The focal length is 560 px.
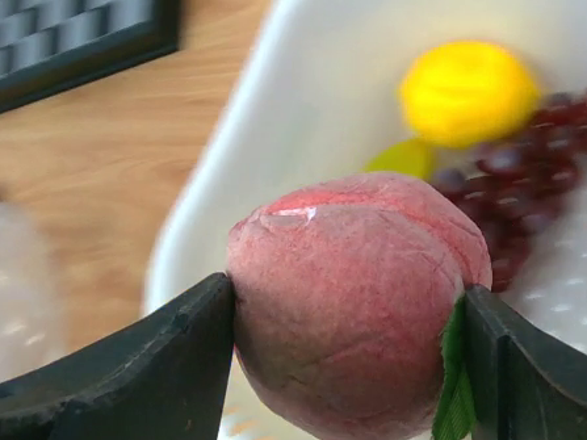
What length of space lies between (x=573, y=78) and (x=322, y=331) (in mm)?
276

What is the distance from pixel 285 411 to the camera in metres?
0.135

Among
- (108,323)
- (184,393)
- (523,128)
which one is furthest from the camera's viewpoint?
(108,323)

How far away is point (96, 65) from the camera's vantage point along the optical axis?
59.3 centimetres

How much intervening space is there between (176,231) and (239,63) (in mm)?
252

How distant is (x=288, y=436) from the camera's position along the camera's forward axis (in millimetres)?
262

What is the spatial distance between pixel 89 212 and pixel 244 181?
30.7 cm

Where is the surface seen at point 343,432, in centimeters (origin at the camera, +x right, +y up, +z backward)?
(1.2, -4.9, -12.9)

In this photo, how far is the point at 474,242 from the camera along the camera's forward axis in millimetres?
136

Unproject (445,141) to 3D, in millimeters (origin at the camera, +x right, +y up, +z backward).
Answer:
(96, 49, -343)

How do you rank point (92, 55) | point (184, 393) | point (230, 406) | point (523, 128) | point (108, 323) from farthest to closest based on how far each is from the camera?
point (92, 55) > point (108, 323) > point (523, 128) > point (230, 406) > point (184, 393)

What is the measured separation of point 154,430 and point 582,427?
0.068 m

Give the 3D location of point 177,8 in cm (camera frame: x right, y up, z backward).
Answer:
(-10.8, 20.2, -55.9)

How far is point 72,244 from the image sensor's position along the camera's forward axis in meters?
0.581

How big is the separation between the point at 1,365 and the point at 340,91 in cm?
45.3

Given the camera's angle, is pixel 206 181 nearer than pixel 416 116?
Yes

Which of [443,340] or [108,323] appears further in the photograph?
[108,323]

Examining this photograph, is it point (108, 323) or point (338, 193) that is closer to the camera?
point (338, 193)

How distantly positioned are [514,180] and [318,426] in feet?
0.742

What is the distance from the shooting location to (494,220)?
0.309 meters

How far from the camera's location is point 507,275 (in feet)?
0.988

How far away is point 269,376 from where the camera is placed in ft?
0.438

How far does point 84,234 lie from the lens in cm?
57.5
